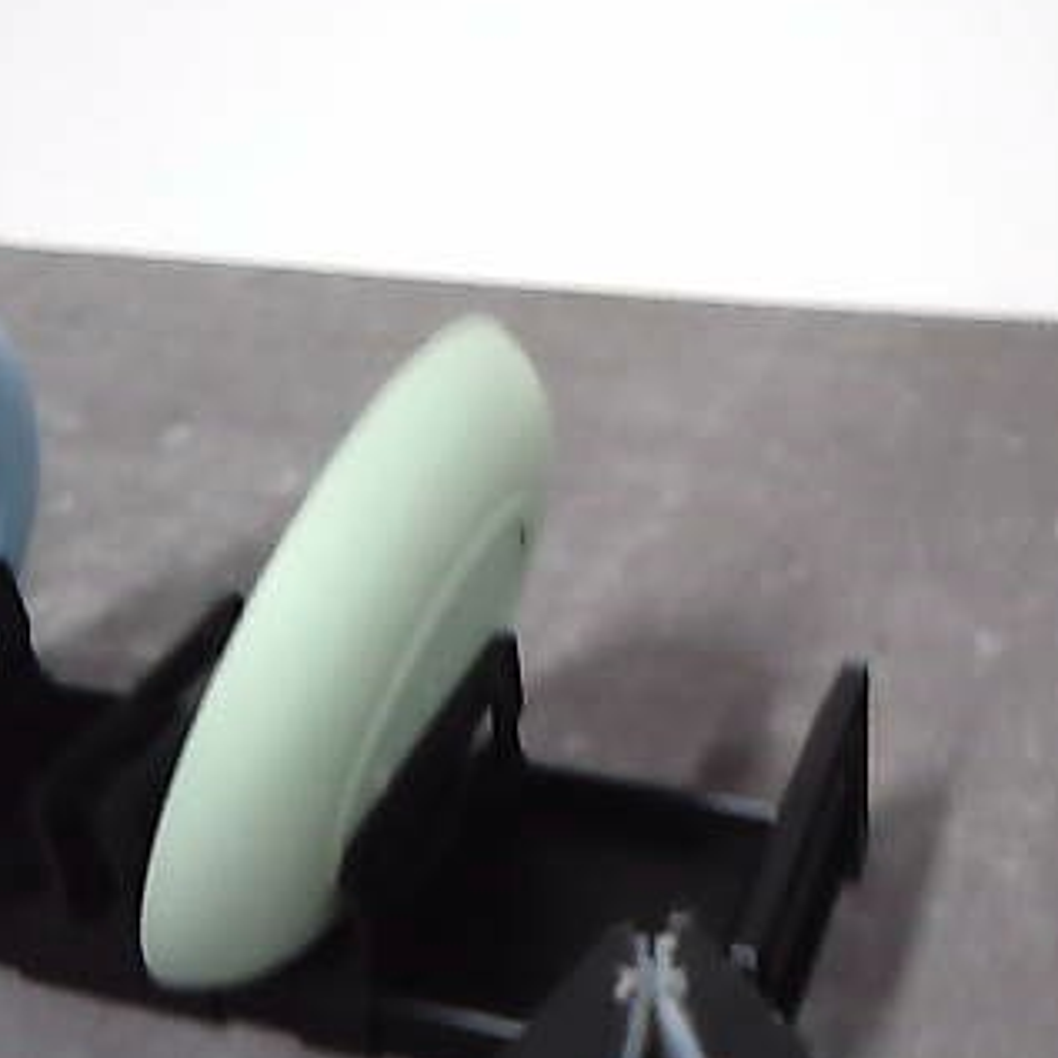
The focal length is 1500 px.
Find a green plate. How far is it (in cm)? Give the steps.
Position in the image: (355, 695)
Edges: (154, 975), (530, 364)
Span in pixels = √((530 − 154)² + (975 − 364)²) = 717 px
Physical span ≈ 17.7 cm
Distance from the camera = focal length × physical span ÷ span in pixels = 1500 × 17.7 ÷ 717 = 37.0 cm
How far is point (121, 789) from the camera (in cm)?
41.8
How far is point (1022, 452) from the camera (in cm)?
66.2
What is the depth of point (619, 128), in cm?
79.0
